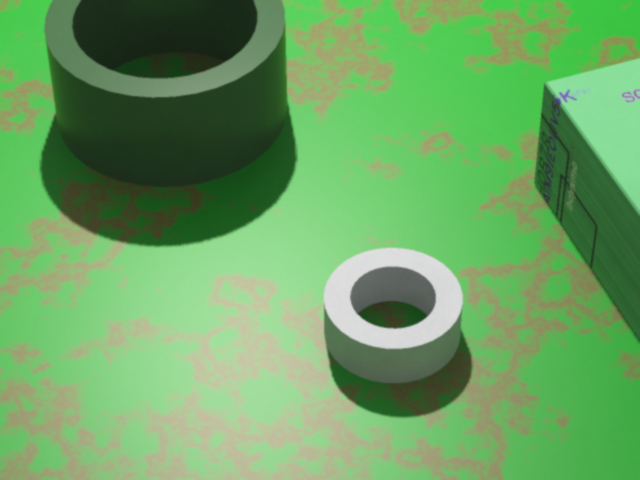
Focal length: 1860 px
Q: Give me the direct distance from the surface at (133, 26) to the surface at (634, 265).
A: 253 millimetres
Q: Range to the surface at (234, 118)?
A: 748 millimetres
Q: So how far is the surface at (206, 282) from the surface at (234, 118)?
A: 71 millimetres
Q: Find the real distance, not the image one, between the surface at (618, 76) and the surface at (126, 29).
A: 218 millimetres
Q: Along the viewing direction, how far away is the surface at (222, 191)?
A: 759 millimetres
Q: What is the distance between the camera and the surface at (133, 26)?
A: 808 millimetres
Q: camera distance: the surface at (634, 265) less than the surface at (126, 29)? (yes/no)
A: Yes
